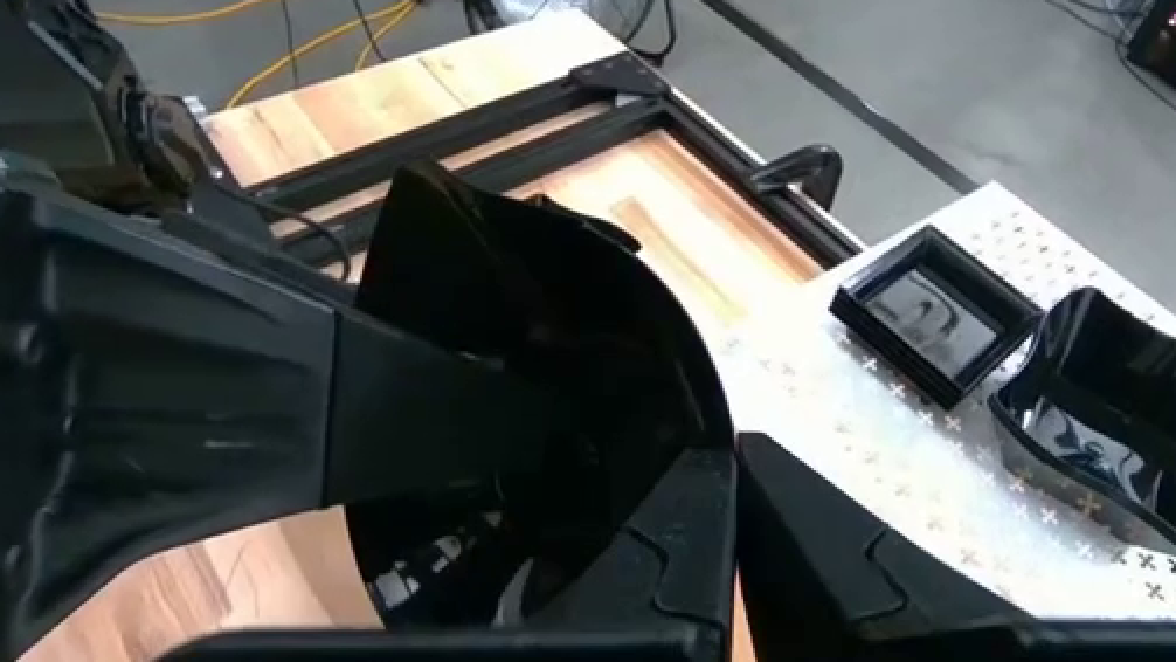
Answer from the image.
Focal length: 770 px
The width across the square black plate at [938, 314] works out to 6.5 centimeters.
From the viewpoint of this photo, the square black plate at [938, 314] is 31.0 centimeters away.
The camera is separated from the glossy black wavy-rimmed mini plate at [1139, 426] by 30.0 centimeters.
